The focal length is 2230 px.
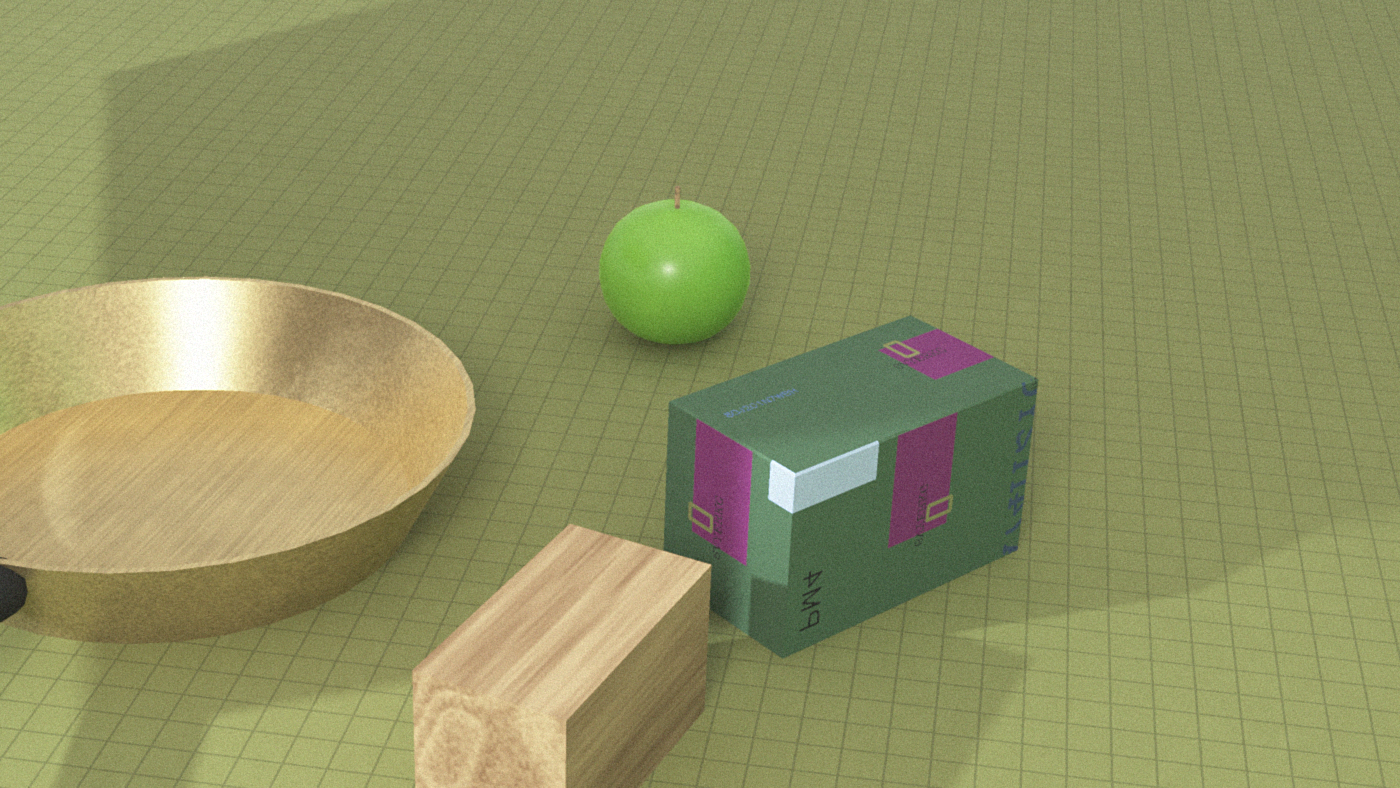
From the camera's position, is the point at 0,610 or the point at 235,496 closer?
the point at 0,610

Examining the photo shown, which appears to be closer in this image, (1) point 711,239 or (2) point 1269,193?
(1) point 711,239

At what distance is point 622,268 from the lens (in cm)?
99.6

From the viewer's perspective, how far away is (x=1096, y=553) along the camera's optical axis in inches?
34.57

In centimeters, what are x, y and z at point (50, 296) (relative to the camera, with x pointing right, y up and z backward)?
(-27.5, 4.1, -94.4)

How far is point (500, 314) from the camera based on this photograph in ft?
3.440

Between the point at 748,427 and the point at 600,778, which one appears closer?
the point at 600,778

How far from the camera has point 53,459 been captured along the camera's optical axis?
2.966 ft

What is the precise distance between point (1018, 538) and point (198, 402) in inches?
13.85

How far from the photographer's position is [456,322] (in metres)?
1.039

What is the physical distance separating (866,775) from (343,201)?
53.1 centimetres

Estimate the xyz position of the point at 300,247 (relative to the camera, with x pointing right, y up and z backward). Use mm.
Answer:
(-198, 73, -1107)

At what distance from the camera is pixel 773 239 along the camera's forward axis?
44.83 inches

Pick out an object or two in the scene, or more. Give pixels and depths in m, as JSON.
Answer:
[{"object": "block", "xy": [568, 671], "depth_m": 0.689}]

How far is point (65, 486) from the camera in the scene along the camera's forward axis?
885 mm

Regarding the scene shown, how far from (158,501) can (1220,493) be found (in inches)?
16.99

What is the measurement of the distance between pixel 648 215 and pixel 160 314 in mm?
218

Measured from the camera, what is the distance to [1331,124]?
132.0cm
